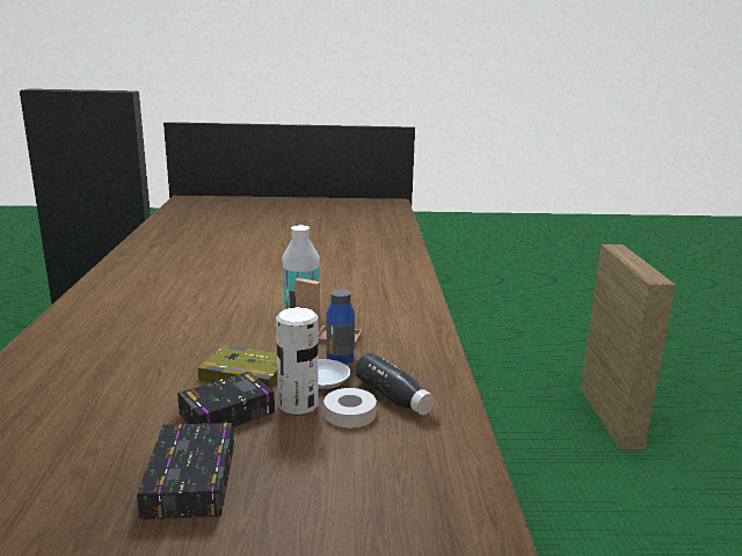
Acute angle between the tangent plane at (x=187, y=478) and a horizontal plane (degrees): 0 degrees
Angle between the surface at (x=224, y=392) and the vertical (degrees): 90 degrees
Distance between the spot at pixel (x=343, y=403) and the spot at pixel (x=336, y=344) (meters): 0.13 m
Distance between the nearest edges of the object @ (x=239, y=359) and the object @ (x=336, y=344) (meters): 0.06 m
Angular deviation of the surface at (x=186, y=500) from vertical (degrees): 0 degrees
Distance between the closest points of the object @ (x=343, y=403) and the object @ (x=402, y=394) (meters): 0.02 m
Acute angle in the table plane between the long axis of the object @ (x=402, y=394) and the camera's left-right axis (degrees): 53 degrees
